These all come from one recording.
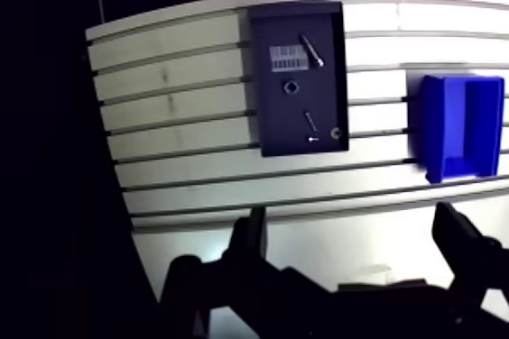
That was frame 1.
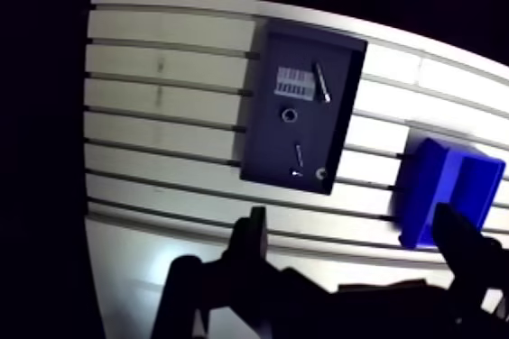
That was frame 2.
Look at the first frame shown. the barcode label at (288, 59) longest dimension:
5 centimeters.
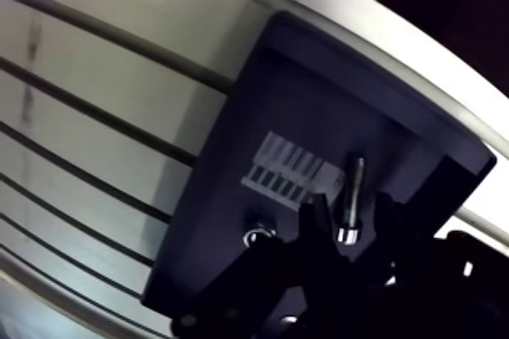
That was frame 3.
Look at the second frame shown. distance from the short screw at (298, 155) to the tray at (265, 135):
5 centimeters.
